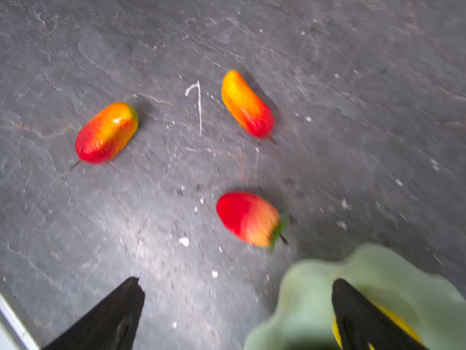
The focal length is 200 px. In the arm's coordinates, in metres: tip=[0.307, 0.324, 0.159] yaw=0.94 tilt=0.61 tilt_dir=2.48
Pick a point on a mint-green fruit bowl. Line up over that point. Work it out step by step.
Mint-green fruit bowl: at (419, 295)
Going straight down, the gripper lands at: (242, 238)
Offset right in the picture: about 0.166 m
Offset up in the picture: about -0.040 m
Picture right, in the arm's axes = (cos(yaw), sin(yaw)) = (cos(0.94), sin(0.94)) = (0.590, 0.808)
Picture up, in the arm's axes = (-sin(yaw), cos(yaw)) = (-0.808, 0.590)
Move = offset right * picture right + offset up * picture up = 0.166 * (0.590, 0.808) + (-0.040) * (-0.808, 0.590) = (0.130, 0.111) m
Target = tip + move = (0.307, 0.324) + (0.130, 0.111) = (0.437, 0.435) m
Distance to move = sqrt(0.130^2 + 0.111^2) = 0.171 m
Lined up before the move (within 0.02 m)? 0.171 >= 0.02, so no
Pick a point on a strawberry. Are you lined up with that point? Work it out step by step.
Strawberry: at (248, 215)
Going straight down, the gripper lands at: (242, 238)
Offset right in the picture: about 0.005 m
Offset up in the picture: about 0.027 m
Picture right, in the arm's axes = (cos(yaw), sin(yaw)) = (cos(0.94), sin(0.94)) = (0.590, 0.808)
Picture up, in the arm's axes = (-sin(yaw), cos(yaw)) = (-0.808, 0.590)
Move = offset right * picture right + offset up * picture up = 0.005 * (0.590, 0.808) + 0.027 * (-0.808, 0.590) = (-0.019, 0.020) m
Target = tip + move = (0.307, 0.324) + (-0.019, 0.020) = (0.288, 0.344) m
Distance to move = sqrt((-0.019)^2 + 0.020^2) = 0.028 m
Lined up (within 0.02 m)? 0.028 >= 0.02, so no
